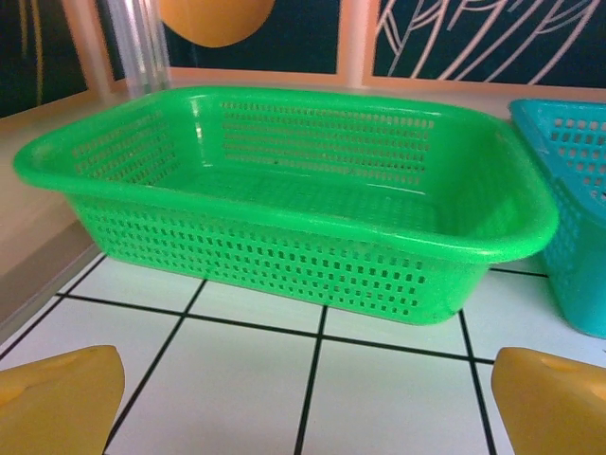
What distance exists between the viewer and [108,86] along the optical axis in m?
0.43

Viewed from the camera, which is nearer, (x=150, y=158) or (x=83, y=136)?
(x=83, y=136)

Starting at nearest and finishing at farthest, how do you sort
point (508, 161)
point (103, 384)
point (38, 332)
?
point (103, 384)
point (38, 332)
point (508, 161)

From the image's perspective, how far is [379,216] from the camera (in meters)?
0.38

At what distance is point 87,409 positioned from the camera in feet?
0.26

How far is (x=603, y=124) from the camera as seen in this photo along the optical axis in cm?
36.9

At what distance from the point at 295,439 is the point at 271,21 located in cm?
42.4

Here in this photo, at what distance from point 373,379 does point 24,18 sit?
40.5 centimetres

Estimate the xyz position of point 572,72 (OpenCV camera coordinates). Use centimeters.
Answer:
(29.3, -16.9, 40.0)

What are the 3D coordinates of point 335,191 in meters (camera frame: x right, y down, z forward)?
(0.039, -0.043, 0.420)

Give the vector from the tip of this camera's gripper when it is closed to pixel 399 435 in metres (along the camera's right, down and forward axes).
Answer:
(0.051, 0.077, 0.106)

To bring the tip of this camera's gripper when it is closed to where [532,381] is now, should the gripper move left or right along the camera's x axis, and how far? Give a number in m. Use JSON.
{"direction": "right", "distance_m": 0.049}

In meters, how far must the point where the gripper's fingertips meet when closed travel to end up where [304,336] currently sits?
0.17

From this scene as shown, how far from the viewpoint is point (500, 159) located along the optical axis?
298mm

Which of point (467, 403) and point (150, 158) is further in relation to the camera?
point (150, 158)

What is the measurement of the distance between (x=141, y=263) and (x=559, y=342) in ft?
1.04

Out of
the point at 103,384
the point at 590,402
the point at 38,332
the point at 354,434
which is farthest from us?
the point at 38,332

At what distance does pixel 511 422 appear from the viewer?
0.09 meters

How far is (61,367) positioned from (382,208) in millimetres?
345

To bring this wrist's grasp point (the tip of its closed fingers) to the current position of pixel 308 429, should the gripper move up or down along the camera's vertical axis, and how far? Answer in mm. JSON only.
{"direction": "down", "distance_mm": 74}

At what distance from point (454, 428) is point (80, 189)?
0.26m

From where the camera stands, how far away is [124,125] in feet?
1.20

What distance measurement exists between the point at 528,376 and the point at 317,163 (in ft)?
1.22

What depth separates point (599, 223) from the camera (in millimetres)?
192

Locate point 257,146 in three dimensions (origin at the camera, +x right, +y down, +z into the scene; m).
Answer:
(-0.053, -0.100, 0.450)

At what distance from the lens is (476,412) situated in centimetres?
21.1

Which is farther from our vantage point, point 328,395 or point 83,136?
point 83,136
